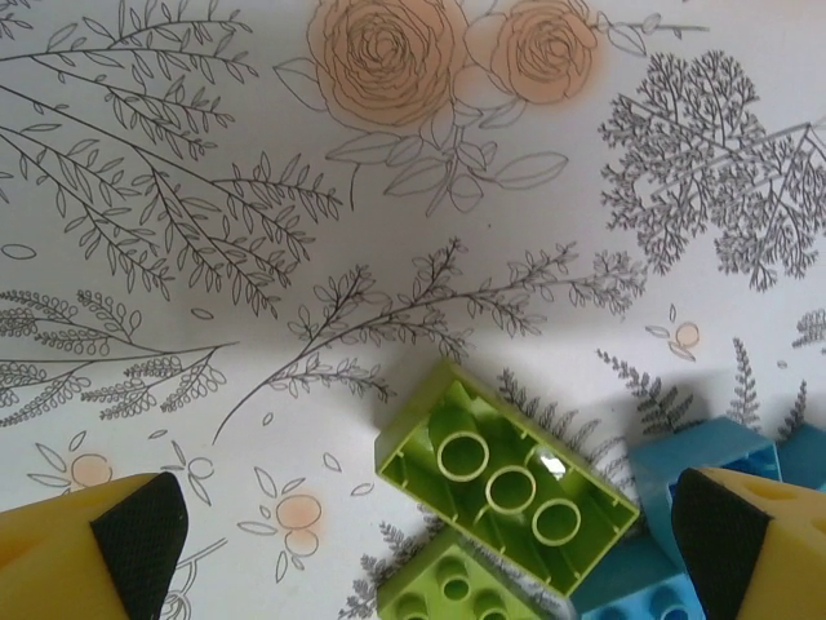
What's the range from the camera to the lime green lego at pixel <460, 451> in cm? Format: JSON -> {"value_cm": 13.2}
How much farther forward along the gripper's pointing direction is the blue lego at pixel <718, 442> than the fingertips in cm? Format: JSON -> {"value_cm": 4.1}
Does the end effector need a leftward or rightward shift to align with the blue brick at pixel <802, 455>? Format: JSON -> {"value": "right"}
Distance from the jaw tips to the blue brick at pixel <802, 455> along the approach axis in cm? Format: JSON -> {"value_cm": 4.8}
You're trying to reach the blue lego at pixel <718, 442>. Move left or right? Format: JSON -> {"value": "right"}
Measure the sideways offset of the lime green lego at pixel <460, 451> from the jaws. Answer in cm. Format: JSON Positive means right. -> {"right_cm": 0.9}
